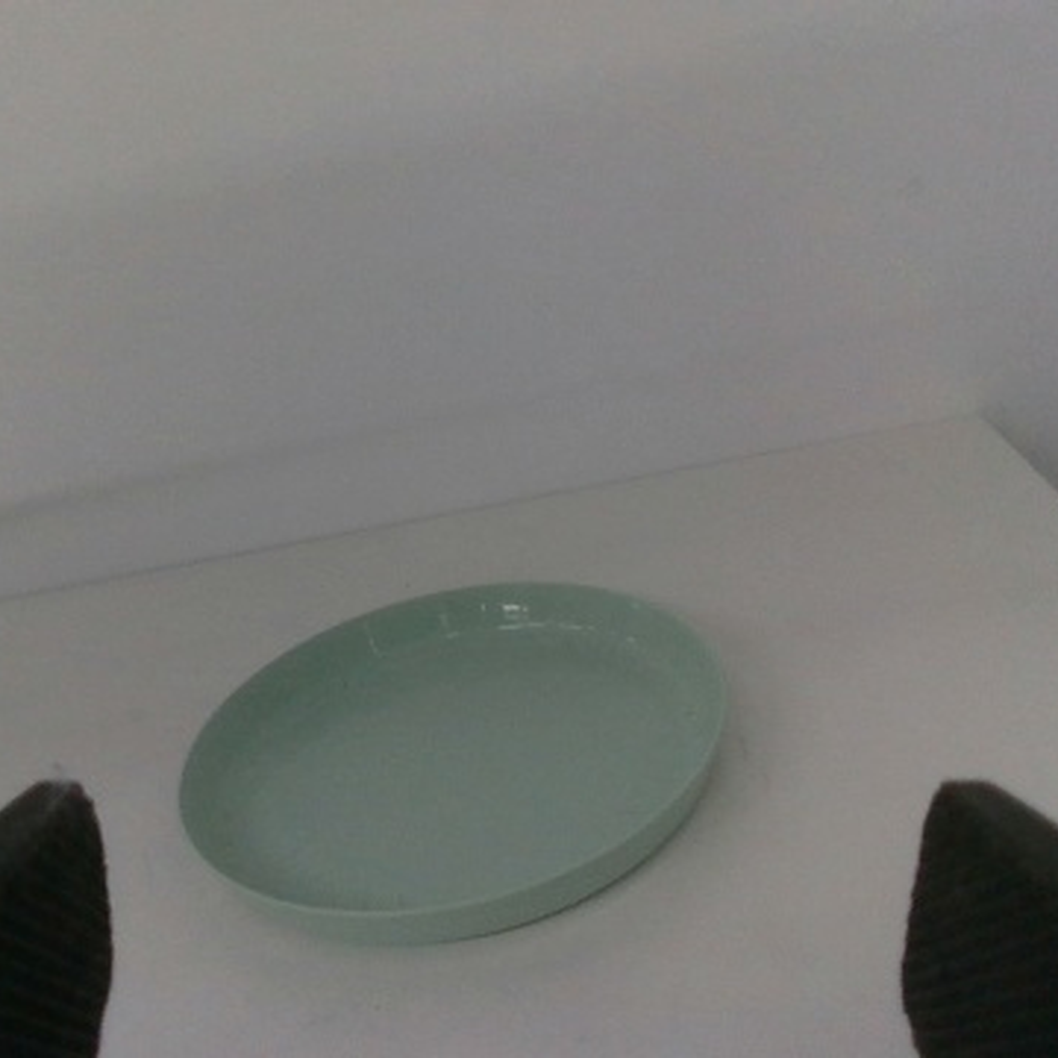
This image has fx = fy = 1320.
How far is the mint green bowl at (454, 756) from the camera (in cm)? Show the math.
Real size ≈ 18.1 cm
Edges: (189, 838), (725, 692)
Size in the image = sqrt((725 - 189)^2 + (838 - 692)^2) = 556 px
Depth = focal length * real size / size in the image = 1320 * 18.1 / 556 = 43.0 cm
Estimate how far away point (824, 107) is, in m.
0.565
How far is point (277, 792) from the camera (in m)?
0.459
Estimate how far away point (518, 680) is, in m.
0.491
